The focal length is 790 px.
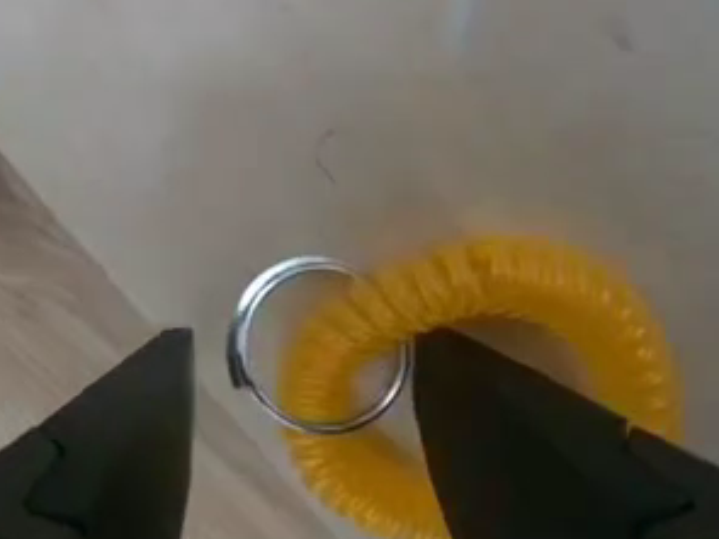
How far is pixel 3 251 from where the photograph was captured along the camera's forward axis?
107 millimetres

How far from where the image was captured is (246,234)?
0.105 meters

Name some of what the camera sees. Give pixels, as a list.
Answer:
- yellow coiled key band (511, 277)
- metal ring (297, 350)

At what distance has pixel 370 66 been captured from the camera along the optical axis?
96 millimetres

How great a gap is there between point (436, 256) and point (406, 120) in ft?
0.058

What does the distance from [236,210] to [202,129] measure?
0.038 ft

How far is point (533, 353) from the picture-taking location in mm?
107

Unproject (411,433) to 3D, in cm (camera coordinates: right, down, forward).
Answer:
(0.7, 2.3, 11.4)

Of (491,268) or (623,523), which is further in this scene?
(491,268)

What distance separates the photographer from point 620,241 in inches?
4.05

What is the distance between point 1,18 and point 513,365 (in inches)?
3.06

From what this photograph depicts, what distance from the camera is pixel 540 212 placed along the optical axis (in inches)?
4.01

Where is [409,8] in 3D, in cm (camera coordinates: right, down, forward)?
(0.6, -3.1, 9.4)

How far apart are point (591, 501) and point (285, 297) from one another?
0.168 feet

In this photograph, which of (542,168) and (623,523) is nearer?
(623,523)

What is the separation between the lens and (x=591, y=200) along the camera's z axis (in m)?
0.101

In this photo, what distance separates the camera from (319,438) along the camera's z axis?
11.1 cm
